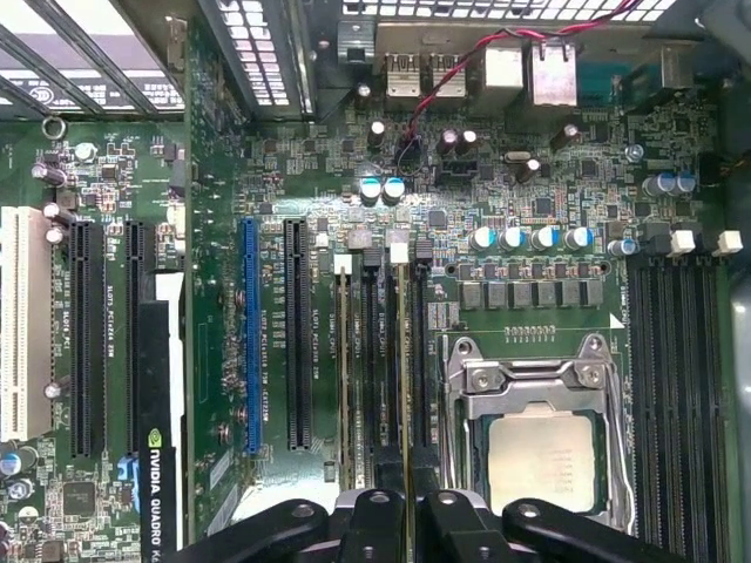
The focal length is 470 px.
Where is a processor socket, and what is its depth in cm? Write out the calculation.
Location: (540, 461)
Edges: (489, 460), (594, 455)
Span in the image = sqrt((594 - 489)^2 + (460 - 455)^2) = 105 px
True span: about 4.3 cm
Depth = focal length * true span / span in the image = 470 * 4.3 / 105 = 19.2 cm
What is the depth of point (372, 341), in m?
0.187
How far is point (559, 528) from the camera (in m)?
0.099
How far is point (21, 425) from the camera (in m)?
0.166
